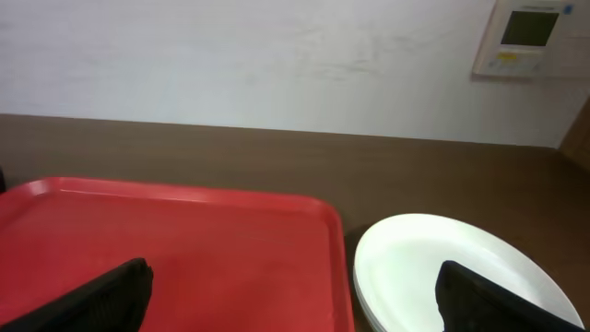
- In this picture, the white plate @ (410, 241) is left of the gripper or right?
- Right.
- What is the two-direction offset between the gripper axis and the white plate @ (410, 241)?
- Right: 13.5 centimeters / down: 15.1 centimeters.
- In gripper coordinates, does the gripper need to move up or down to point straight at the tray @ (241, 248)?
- Down.
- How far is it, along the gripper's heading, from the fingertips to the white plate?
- 20.5 centimeters.
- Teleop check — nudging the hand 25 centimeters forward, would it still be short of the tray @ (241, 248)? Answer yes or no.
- No.
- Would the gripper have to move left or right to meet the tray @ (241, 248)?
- Left.
